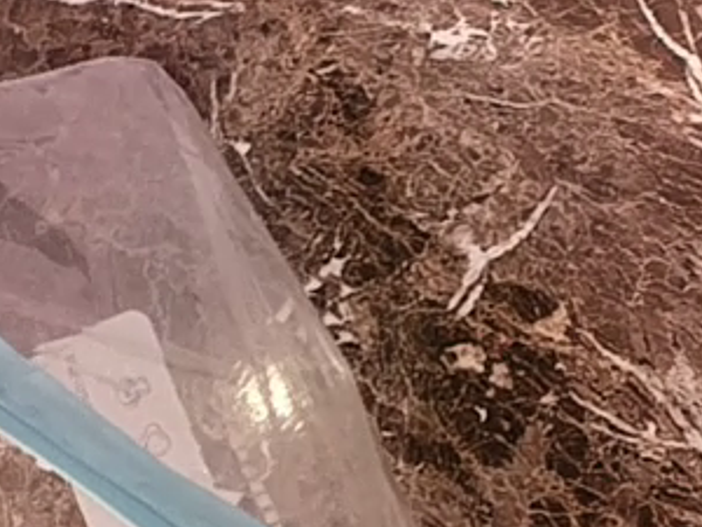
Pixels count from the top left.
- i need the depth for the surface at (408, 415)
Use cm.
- It's roughly 29.2 cm from the lens.
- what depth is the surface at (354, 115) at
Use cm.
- Close to 36.0 cm.
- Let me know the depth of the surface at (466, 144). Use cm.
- Close to 34.2 cm.
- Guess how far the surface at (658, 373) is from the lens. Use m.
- It's roughly 0.281 m from the lens.
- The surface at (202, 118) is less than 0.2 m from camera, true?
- Nope.
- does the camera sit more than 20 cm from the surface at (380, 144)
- Yep.
